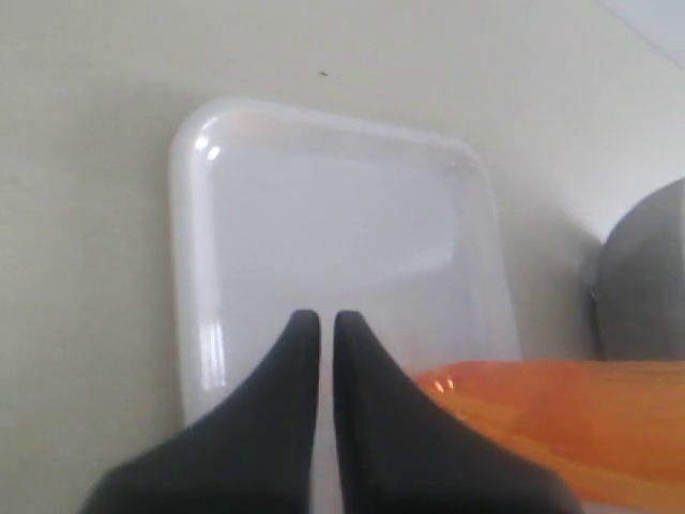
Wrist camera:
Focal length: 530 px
Q1. How far apart are the spot at (504,286) and the spot at (376,431) in real space, point to point?
A1. 253 mm

Q2. For this image, determine the depth of the tray located at (332,224).
A2. 231 mm

Q3. I want the one farther from the camera, the spot at (588,67) or the spot at (587,316).
A3. the spot at (588,67)

